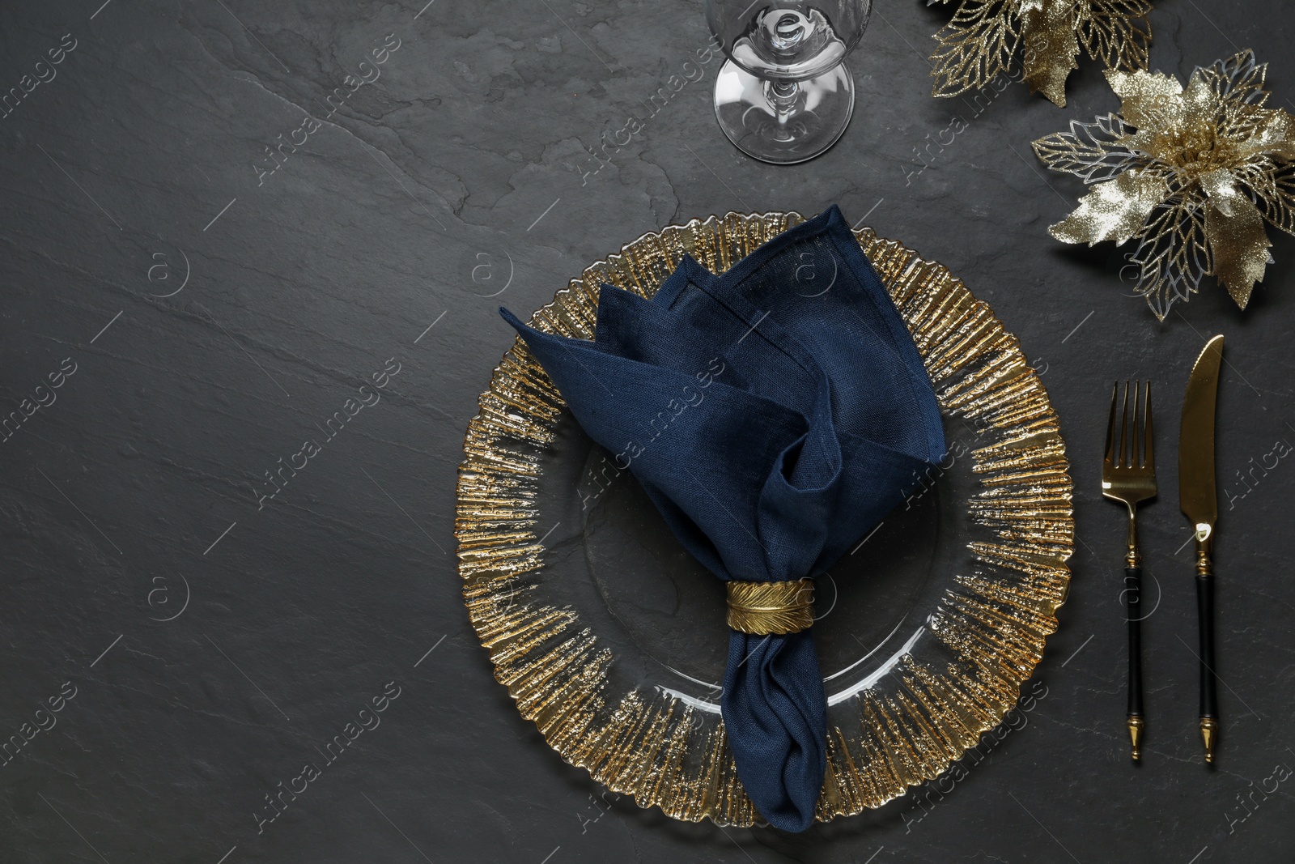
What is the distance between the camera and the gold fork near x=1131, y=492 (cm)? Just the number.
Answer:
65.3
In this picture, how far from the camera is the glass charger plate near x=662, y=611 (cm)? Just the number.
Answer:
65.5
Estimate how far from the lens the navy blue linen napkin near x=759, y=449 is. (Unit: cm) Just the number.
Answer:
60.8
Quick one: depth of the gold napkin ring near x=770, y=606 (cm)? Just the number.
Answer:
61.0
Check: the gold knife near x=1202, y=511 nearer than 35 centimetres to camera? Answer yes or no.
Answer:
No.
